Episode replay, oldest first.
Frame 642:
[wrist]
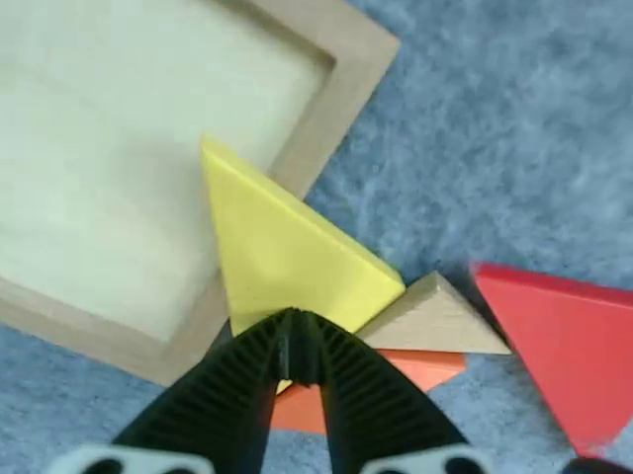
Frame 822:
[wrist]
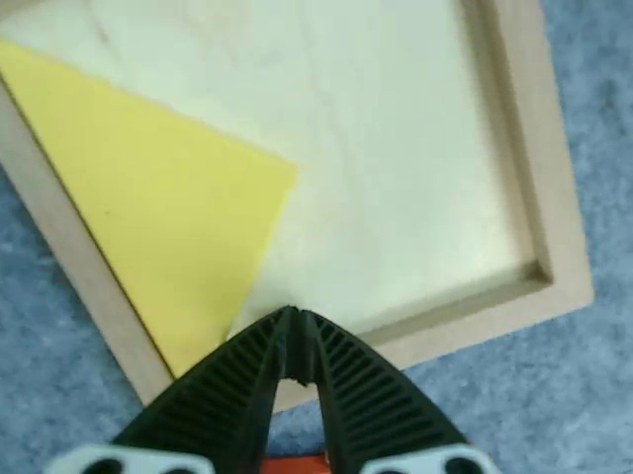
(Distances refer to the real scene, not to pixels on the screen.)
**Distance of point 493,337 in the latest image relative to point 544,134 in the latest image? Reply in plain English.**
~5cm

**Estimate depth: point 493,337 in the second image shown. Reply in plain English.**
Looks like 12cm.

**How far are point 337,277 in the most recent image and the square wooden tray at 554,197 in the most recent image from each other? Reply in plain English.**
Around 6cm, point to point.

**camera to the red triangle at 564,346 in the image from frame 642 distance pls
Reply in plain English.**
Roughly 13cm from the viewpoint.

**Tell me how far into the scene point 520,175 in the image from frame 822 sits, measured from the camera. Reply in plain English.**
Roughly 11cm.

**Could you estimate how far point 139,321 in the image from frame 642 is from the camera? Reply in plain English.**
Roughly 13cm.

